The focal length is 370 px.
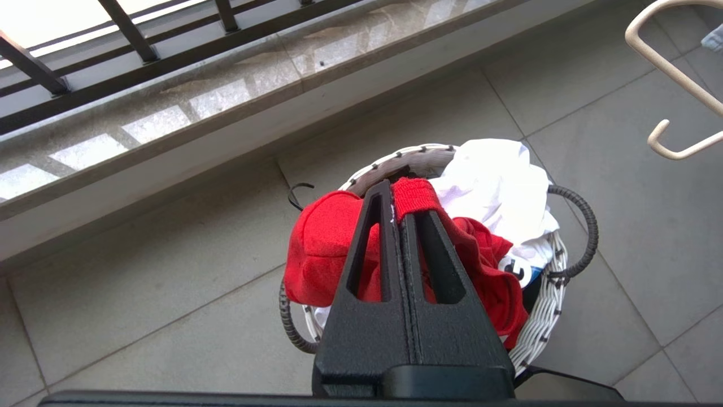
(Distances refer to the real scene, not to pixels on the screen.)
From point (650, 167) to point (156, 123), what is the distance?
3.880 feet

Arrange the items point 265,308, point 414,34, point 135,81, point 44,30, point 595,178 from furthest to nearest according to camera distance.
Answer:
1. point 595,178
2. point 265,308
3. point 414,34
4. point 135,81
5. point 44,30

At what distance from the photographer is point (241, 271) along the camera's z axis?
822 millimetres

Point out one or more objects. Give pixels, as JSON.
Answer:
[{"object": "red collar", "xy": [415, 195]}]

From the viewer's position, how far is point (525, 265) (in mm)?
516

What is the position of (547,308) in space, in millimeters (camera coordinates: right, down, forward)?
(275, 147, 527)

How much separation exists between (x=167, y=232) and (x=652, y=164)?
125.1 cm

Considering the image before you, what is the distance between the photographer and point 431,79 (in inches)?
37.19

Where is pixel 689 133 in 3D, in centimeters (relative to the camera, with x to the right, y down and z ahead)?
(93.4, -20.8, 101.8)

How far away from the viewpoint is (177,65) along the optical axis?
1.869ft

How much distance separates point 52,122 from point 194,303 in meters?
0.426

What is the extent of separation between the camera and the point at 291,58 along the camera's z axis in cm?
63.7

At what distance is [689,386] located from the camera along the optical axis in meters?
0.862

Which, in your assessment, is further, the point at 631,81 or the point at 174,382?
the point at 631,81

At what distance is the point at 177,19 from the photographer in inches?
21.93

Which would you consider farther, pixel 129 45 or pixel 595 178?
pixel 595 178

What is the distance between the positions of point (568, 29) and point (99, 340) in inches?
56.33

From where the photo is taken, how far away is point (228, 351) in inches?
30.77
